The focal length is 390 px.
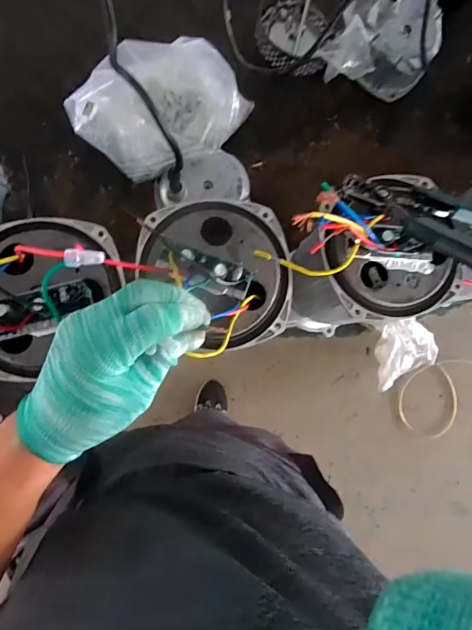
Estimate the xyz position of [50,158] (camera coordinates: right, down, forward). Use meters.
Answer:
(-0.268, -0.224, 0.560)

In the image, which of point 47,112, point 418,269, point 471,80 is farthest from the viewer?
point 471,80

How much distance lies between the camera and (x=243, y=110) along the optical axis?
1.900ft

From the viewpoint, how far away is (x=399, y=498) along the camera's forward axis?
1.426 m

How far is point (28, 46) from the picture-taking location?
0.598m

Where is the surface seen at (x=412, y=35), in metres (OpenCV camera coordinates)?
(0.262, -0.414, 0.584)

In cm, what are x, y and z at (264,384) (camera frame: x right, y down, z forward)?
(10.0, 24.5, 139.9)

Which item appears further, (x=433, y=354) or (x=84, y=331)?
(x=433, y=354)

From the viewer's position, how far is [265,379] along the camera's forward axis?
1.402 m

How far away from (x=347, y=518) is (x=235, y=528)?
52.08 inches

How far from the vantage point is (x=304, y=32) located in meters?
0.633

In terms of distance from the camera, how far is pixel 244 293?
33.8cm

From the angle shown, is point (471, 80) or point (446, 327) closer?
point (471, 80)

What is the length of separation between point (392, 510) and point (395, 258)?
1.358 m

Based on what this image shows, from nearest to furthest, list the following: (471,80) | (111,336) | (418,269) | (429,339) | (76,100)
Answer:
(111,336) < (418,269) < (76,100) < (471,80) < (429,339)

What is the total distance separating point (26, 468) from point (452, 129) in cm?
77.3

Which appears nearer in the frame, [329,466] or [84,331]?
[84,331]

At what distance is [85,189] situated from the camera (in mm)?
564

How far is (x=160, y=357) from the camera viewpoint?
0.898ft

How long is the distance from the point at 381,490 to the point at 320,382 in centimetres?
44.8

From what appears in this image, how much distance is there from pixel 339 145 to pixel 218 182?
24.0cm

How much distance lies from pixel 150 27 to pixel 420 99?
452 mm

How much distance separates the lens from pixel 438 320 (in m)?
1.594
